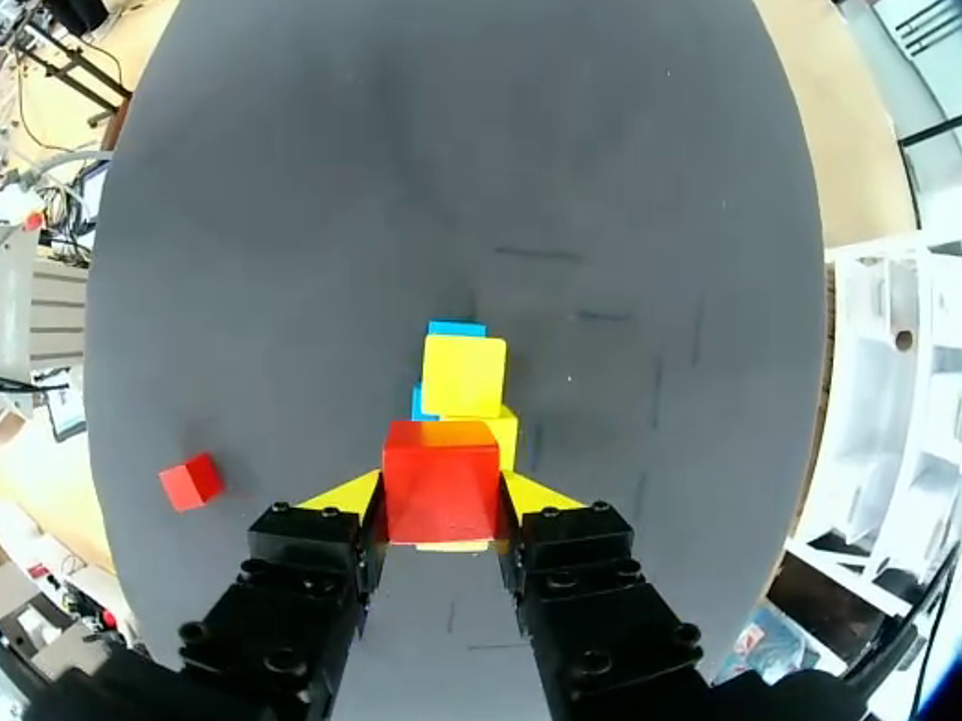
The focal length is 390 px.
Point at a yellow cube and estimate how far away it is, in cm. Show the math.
Pixel: (462, 365)
Edge pixels: (424, 374), (503, 380)
Size in the image = sqrt((503 - 424)^2 + (380 - 374)^2) = 79 px
Real size ≈ 3.0 cm
Depth = focal length * real size / size in the image = 390 * 3.0 / 79 = 14.8 cm
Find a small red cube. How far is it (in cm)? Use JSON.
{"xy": [192, 484], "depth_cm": 19.9}
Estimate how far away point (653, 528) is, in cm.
24.1
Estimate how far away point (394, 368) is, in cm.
23.3
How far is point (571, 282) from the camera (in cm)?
23.6
